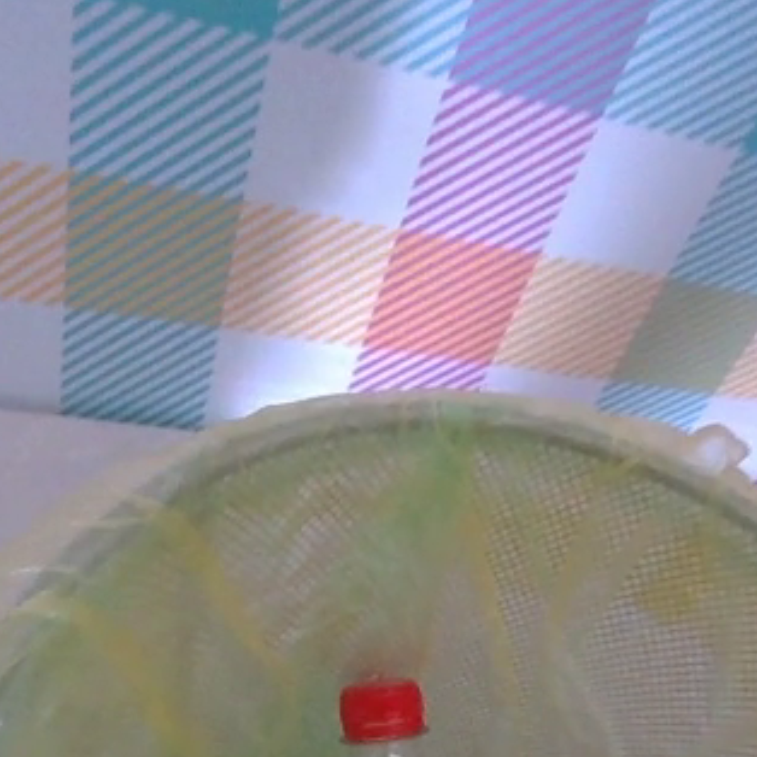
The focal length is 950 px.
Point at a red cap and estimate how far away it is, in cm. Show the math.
Position in the image: (384, 712)
Edges: (341, 711), (423, 711)
Size in the image = 423 - 341 = 82 px
Actual size ~ 2.9 cm
Depth = focal length * actual size / size in the image = 950 * 2.9 / 82 = 33.6 cm
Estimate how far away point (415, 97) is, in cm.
47.4
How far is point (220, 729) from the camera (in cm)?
32.0
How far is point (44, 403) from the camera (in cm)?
58.6
